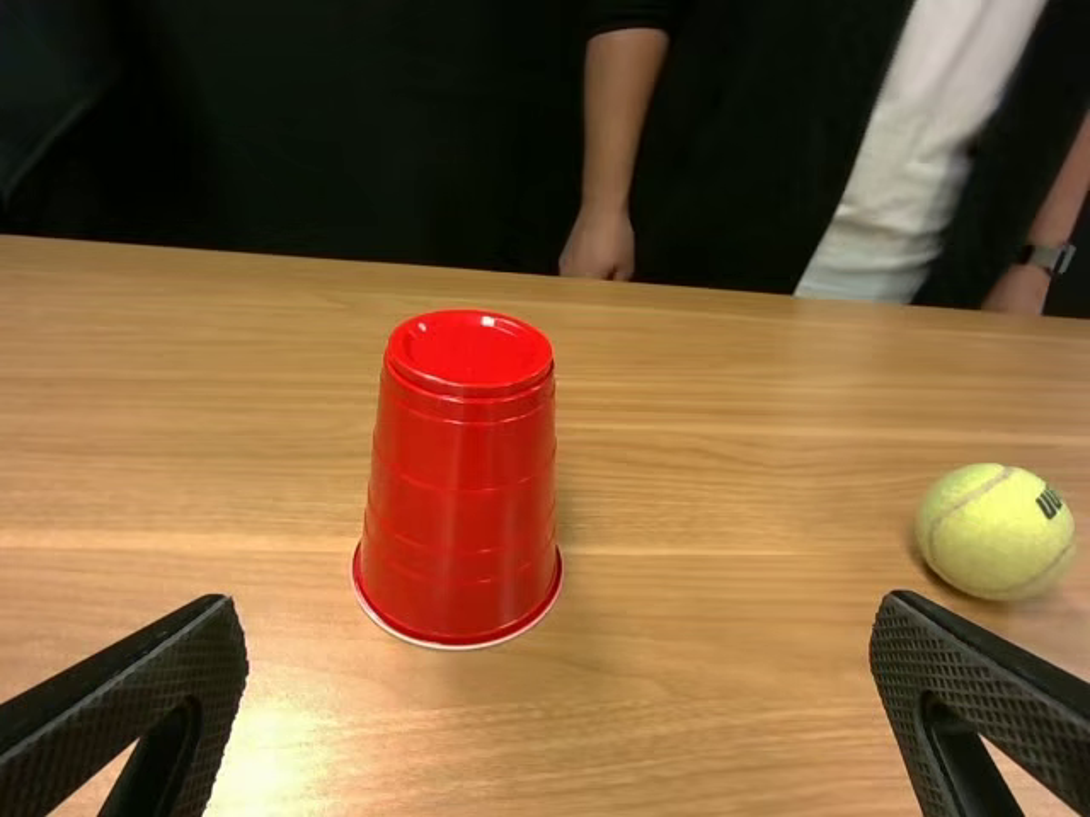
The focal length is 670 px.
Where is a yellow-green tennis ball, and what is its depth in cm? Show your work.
Position in the image: (997, 530)
Opposite edges: (950, 586), (1038, 477)
Size in pixels = √((1038 − 950)² + (586 − 477)²) = 140 px
Physical size ≈ 6.4 cm
Depth = focal length × physical size / size in pixels = 670 × 6.4 / 140 = 30.6 cm
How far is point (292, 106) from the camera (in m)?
0.58
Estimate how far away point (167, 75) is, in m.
0.57
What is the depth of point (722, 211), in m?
0.65
